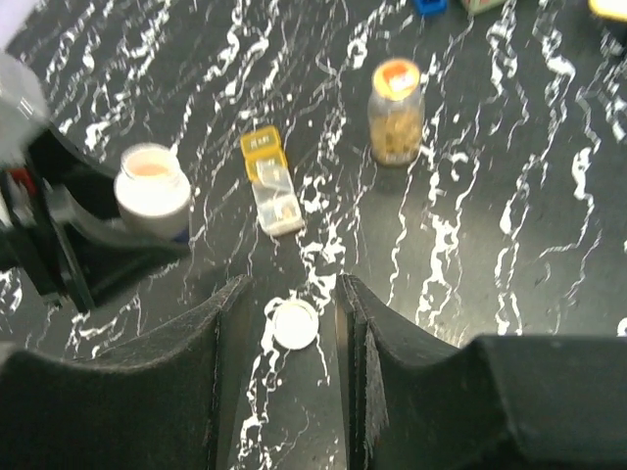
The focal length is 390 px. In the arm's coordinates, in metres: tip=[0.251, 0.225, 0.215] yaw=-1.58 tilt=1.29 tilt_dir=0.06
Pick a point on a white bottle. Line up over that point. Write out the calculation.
White bottle: at (151, 186)
Spot straight below the gripper: (357, 348)
Gap right in the image ≈ -0.114 m
Gap up in the image ≈ 0.090 m
Image right, in the arm's axes = (cos(yaw), sin(yaw)) = (cos(-1.58), sin(-1.58)) = (-0.009, -1.000)
Image up, in the arm's axes = (-sin(yaw), cos(yaw)) = (1.000, -0.009)
Move = gap right × image right + gap up × image up = -0.114 × (-0.009, -1.000) + 0.090 × (1.000, -0.009) = (0.091, 0.113) m
Target = tip + move = (0.251, 0.225) + (0.091, 0.113) = (0.342, 0.338) m
Distance to move = √(0.091² + 0.113²) = 0.145 m
Already lined up (within 0.02 m)? 0.145 ≥ 0.02, so no
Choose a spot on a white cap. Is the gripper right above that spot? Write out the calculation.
White cap: at (295, 320)
Spot straight below the gripper: (357, 348)
Gap right in the image ≈ -0.054 m
Gap up in the image ≈ 0.026 m
Image right, in the arm's axes = (cos(yaw), sin(yaw)) = (cos(-1.58), sin(-1.58)) = (-0.009, -1.000)
Image up, in the arm's axes = (-sin(yaw), cos(yaw)) = (1.000, -0.009)
Move = gap right × image right + gap up × image up = -0.054 × (-0.009, -1.000) + 0.026 × (1.000, -0.009) = (0.026, 0.054) m
Target = tip + move = (0.251, 0.225) + (0.026, 0.054) = (0.277, 0.279) m
Distance to move = √(0.026² + 0.054²) = 0.060 m
Lined up (within 0.02 m)? 0.060 ≥ 0.02, so no
